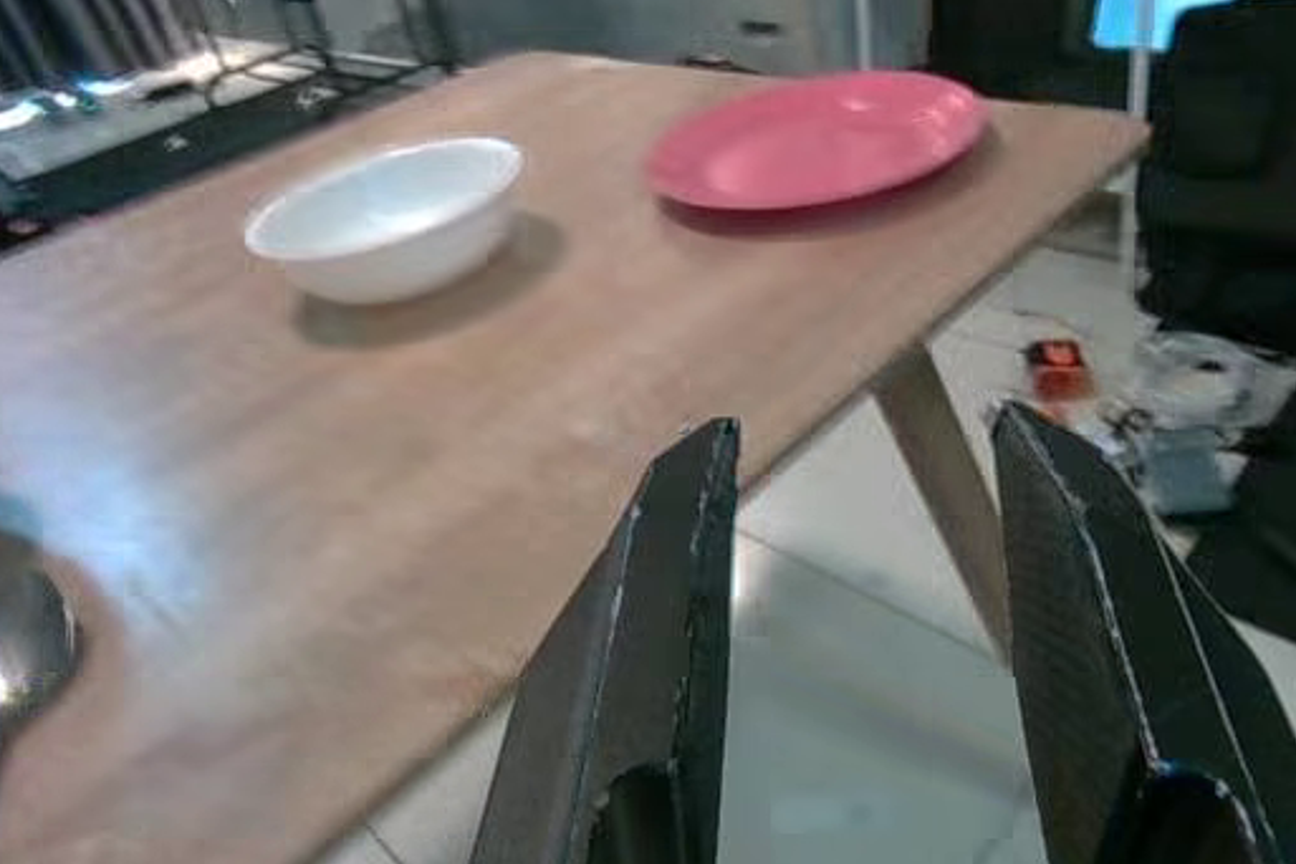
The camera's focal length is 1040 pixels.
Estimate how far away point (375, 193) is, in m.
0.62
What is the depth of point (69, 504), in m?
0.45
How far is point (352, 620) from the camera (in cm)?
35.6
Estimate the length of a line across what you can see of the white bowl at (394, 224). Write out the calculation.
True size ≈ 12.4 cm
Edges: (262, 257), (507, 196)
Apparent size = √((507 - 262)² + (257 - 196)²) = 252 px
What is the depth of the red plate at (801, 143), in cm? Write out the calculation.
True size ≈ 20.1 cm
Edges: (648, 165), (986, 117)
Apparent size = √((986 - 648)² + (165 - 117)²) = 341 px
Distance from the camera = focal length · true size / apparent size = 1040 · 20.1 / 341 = 61.3 cm
